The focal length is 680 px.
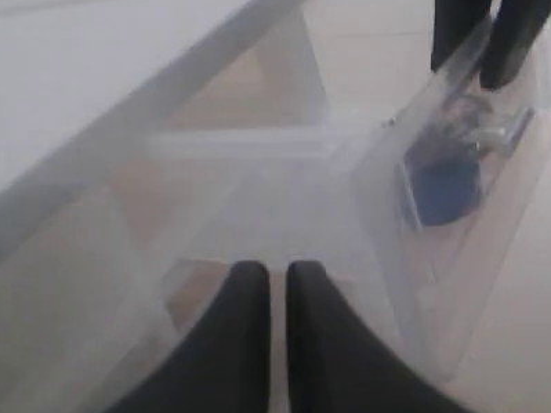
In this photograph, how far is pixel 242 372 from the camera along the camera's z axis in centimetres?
8.3

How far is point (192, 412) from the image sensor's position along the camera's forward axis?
0.071 metres

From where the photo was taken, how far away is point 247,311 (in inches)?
3.85

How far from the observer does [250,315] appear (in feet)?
0.318

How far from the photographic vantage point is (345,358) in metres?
0.083

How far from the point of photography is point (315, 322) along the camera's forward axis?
0.304 feet

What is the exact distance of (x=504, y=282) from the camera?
1.349ft

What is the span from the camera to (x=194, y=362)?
0.085 m

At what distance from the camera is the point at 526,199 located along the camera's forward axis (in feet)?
1.537
